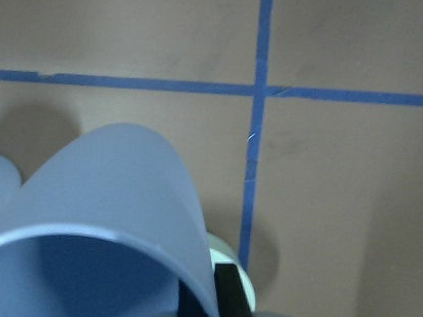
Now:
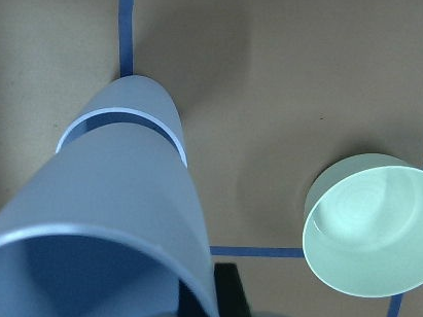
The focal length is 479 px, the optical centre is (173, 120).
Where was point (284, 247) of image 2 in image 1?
hidden
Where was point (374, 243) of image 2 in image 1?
hidden
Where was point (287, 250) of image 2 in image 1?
hidden
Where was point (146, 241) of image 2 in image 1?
moved
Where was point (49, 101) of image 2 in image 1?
out of view
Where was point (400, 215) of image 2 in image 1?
hidden
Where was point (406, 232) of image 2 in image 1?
hidden
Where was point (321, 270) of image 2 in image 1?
out of view
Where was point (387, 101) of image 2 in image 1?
[200, 186]
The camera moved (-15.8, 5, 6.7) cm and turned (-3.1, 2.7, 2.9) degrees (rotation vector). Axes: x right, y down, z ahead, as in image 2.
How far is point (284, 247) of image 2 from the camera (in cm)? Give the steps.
Match in image 1: hidden, so can't triangulate
Depth by eye ≈ 42.2 cm
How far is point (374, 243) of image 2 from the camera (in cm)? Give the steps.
Match in image 1: hidden, so can't triangulate
Depth by eye ≈ 41.4 cm
